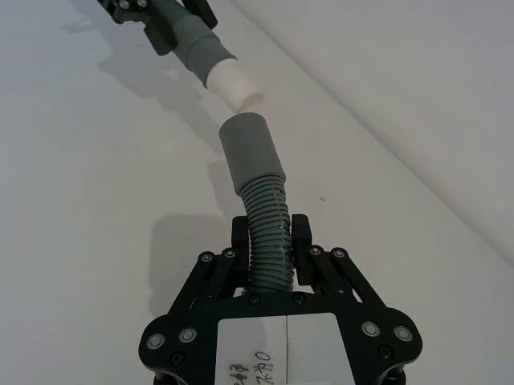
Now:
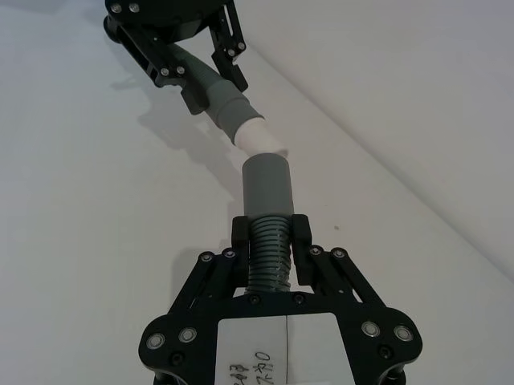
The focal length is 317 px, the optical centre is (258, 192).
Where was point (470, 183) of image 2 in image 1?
[466, 154]
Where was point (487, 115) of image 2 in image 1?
[492, 79]
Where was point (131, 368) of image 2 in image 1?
[90, 358]
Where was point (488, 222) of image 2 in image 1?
[482, 195]
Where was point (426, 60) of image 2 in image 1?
[429, 16]
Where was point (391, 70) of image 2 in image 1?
[390, 27]
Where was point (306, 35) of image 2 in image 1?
out of view
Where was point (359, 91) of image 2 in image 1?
[353, 51]
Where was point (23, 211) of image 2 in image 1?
out of view
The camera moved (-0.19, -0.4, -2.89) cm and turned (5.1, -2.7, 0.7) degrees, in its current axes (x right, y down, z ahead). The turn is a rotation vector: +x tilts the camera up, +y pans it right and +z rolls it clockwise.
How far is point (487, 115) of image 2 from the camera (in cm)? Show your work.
Match in image 1: (492, 79)
Lens distortion: small
Without the rotation = (492, 79) rotated by (-5.1, 2.7, -0.7) degrees = (508, 104)
Disparity in x = 508 − 487 = 21 px
Pixels from centre = 508 − 258 = 250 px
Depth = (focal length × move right − pixels from centre × move ahead) ÷ disparity = (317 × (-0.19) − 250 × (-2.89)) ÷ 21 = (-60.23 − (-722.5)) ÷ 21 = 662.27 ÷ 21 = 31.5 cm
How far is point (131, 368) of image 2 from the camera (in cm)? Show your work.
Match in image 1: (90, 358)
Lens distortion: small
Without the rotation = (90, 358) rotated by (-5.1, 2.7, -0.7) degrees = (103, 393)
Disparity in x = 103 − 131 = -28 px
Pixels from centre = 103 − 258 = -155 px
Depth = (focal length × move right − pixels from centre × move ahead) ÷ disparity = (317 × (-0.19) − (-155) × (-2.89)) ÷ (-28) = (-60.23 − 447.95) ÷ (-28) = -508.18 ÷ (-28) = 18.1 cm
